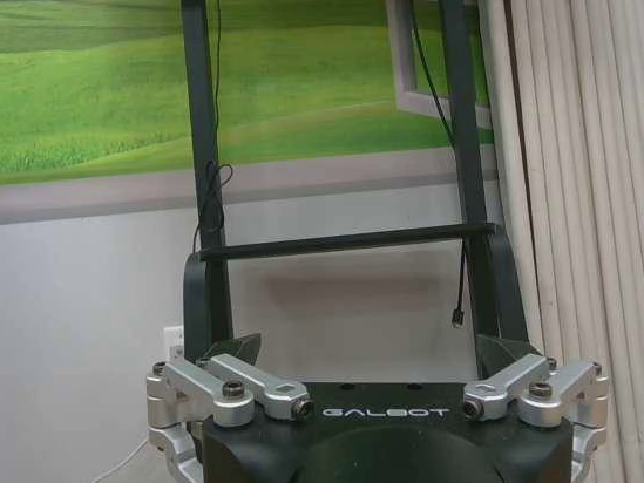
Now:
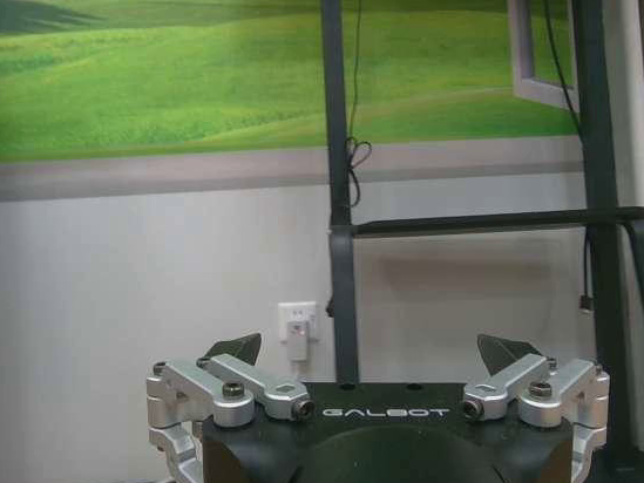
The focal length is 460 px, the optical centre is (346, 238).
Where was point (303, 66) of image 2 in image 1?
[181, 86]
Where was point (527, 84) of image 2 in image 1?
[408, 97]
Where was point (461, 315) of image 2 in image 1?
[350, 332]
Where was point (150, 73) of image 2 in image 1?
[24, 99]
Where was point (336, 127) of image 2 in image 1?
[199, 149]
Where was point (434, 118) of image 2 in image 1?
[316, 135]
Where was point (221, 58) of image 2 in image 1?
[97, 81]
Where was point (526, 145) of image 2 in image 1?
[410, 158]
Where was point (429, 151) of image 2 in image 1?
[312, 168]
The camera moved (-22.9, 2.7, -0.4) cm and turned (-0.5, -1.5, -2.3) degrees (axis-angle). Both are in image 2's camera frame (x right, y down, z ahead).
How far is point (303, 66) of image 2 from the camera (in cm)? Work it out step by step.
In image 1: (181, 86)
Lens distortion: small
Without the rotation = (181, 86) rotated by (0.5, 1.5, 2.3) degrees = (200, 77)
Shift in x = 200 - 303 = -103 px
Pixels from centre = 200 - 346 = -146 px
Depth = (focal length · move right - pixels from centre · move ahead) / shift = (460 · (-22.9) - (-146) · (-0.4)) / (-103) = (-10534 - 58.4) / (-103) = -10592.4 / (-103) = 102.8 cm
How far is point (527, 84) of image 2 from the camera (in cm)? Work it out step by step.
In image 1: (408, 97)
Lens distortion: small
Without the rotation = (408, 97) rotated by (0.5, 1.5, 2.3) degrees = (426, 95)
Shift in x = 426 - 527 = -101 px
Pixels from centre = 426 - 346 = 80 px
Depth = (focal length · move right - pixels from centre · move ahead) / shift = (460 · (-22.9) - 80 · (-0.4)) / (-101) = (-10534 - (-32)) / (-101) = -10502 / (-101) = 104.0 cm
